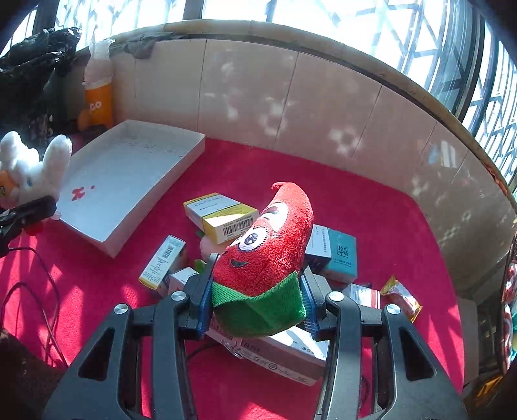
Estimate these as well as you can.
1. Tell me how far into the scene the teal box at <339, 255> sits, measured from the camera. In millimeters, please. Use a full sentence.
Looking through the camera, the teal box at <339, 255> is about 248 millimeters away.
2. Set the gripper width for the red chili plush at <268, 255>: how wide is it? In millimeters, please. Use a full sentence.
The red chili plush at <268, 255> measures 42 millimeters across.
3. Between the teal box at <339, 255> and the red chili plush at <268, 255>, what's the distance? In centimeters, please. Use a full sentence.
Measured in 3D, the distance from the teal box at <339, 255> to the red chili plush at <268, 255> is 19.2 centimeters.
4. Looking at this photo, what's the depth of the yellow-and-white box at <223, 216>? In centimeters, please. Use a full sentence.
Relative to the camera, the yellow-and-white box at <223, 216> sits at a depth of 21.2 centimeters.
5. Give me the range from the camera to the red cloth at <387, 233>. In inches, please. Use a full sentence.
The camera is separated from the red cloth at <387, 233> by 13.2 inches.
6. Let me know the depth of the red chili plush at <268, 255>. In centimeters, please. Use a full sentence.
The red chili plush at <268, 255> is at a depth of 9.3 centimeters.
